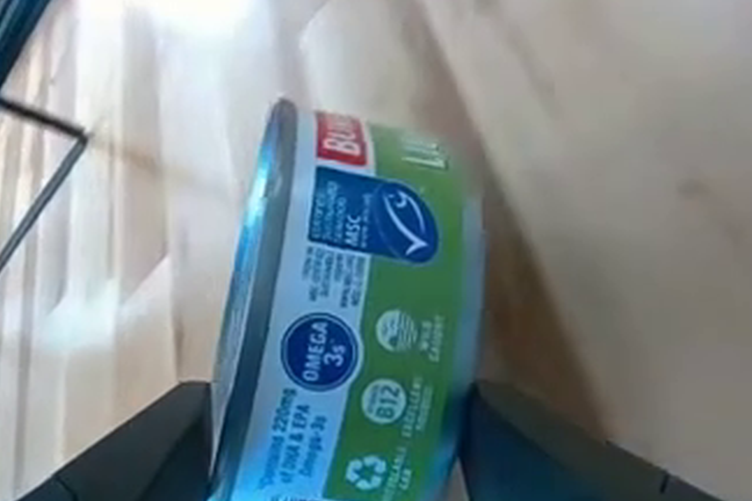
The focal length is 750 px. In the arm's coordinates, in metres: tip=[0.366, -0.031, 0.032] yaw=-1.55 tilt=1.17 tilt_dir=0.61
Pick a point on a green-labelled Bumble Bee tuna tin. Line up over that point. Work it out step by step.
Green-labelled Bumble Bee tuna tin: at (346, 362)
Spot straight below the gripper: (346, 418)
Error right in the picture: about 0.009 m
Error up in the picture: about 0.004 m
Picture right, in the arm's axes = (cos(yaw), sin(yaw)) = (cos(-1.55), sin(-1.55)) = (0.021, -1.000)
Picture up, in the arm's axes = (-sin(yaw), cos(yaw)) = (1.000, 0.021)
Move = error right * picture right + error up * picture up = 0.009 * (0.021, -1.000) + 0.004 * (1.000, 0.021) = (0.004, -0.009) m
Goal = tip + move = (0.366, -0.031) + (0.004, -0.009) = (0.370, -0.040) m
Length of the move = sqrt(0.004^2 + (-0.009)^2) = 0.010 m
Lined up before moving (within 0.02 m)? 0.010 < 0.02, so yes
